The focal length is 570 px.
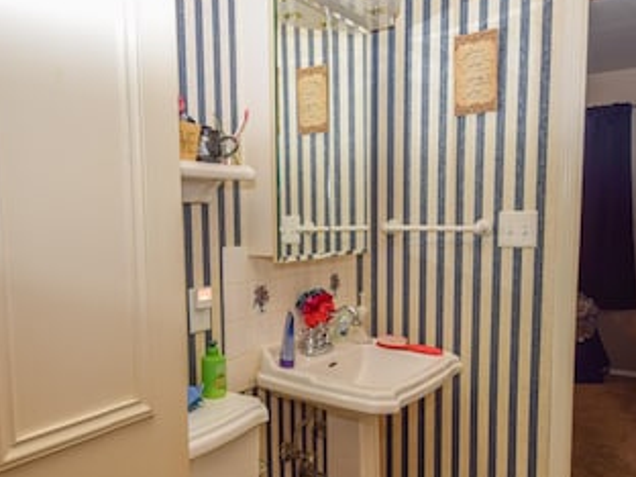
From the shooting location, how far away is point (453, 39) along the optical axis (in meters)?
2.04

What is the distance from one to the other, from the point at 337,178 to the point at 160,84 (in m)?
1.14

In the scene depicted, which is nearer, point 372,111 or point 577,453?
point 372,111

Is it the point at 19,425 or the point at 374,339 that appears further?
the point at 374,339

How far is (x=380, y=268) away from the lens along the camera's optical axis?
2.25 m

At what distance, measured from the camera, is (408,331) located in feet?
7.24

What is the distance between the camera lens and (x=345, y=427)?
74.8 inches

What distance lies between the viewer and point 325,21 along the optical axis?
1923 mm

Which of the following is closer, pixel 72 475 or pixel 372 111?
pixel 72 475

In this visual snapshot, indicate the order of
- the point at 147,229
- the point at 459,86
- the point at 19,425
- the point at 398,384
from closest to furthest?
1. the point at 19,425
2. the point at 147,229
3. the point at 398,384
4. the point at 459,86

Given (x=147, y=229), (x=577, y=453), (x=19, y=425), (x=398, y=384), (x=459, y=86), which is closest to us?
(x=19, y=425)

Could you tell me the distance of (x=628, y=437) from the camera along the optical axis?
3388 millimetres

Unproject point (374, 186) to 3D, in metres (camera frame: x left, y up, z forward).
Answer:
(-0.21, 0.20, 2.24)

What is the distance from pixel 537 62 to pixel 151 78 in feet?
4.72

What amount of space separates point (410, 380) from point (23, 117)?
4.13 ft

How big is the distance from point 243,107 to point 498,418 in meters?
1.38

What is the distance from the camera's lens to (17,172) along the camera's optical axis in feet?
2.32

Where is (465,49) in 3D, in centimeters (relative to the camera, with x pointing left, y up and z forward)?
(-49, 64, 202)

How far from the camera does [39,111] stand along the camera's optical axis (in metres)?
0.73

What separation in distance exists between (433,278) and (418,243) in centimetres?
14

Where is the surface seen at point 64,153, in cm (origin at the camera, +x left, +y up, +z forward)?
(35, 11, 76)

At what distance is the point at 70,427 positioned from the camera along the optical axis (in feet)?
2.49

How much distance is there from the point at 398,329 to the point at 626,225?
3090 mm
